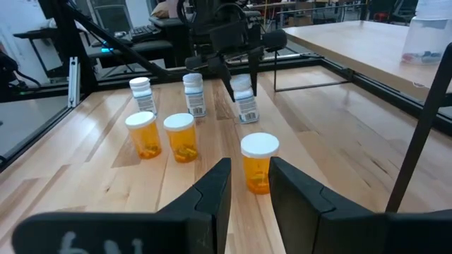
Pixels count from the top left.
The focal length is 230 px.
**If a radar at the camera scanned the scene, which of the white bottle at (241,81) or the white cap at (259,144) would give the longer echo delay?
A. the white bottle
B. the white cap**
A. the white bottle

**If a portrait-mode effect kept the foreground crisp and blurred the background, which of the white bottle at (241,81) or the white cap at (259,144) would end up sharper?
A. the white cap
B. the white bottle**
A. the white cap

